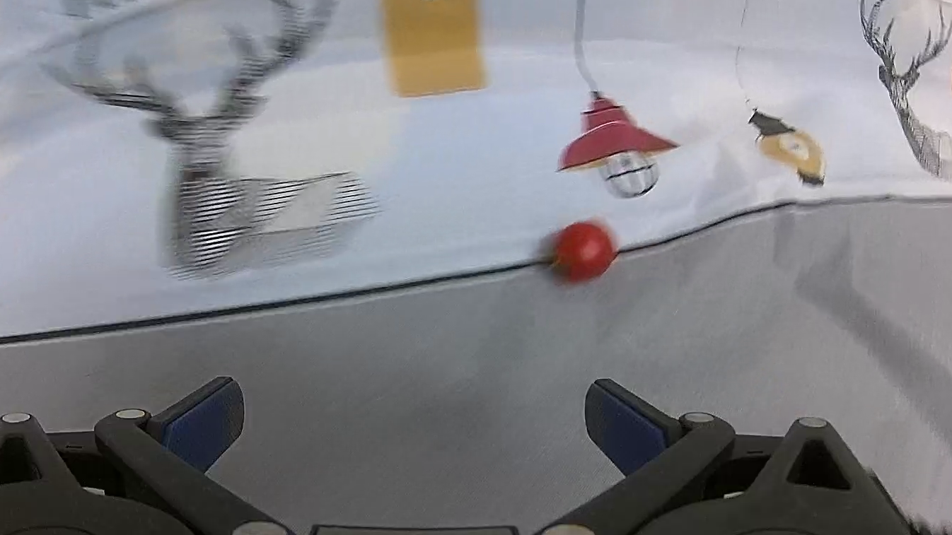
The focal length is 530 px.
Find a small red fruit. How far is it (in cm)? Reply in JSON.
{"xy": [582, 251], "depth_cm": 24.7}
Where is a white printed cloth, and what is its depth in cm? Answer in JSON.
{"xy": [292, 138], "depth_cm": 30.6}
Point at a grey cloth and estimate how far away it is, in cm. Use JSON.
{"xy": [433, 350], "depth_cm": 24.4}
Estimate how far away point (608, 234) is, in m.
0.251
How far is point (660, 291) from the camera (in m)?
0.253
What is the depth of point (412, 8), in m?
0.291
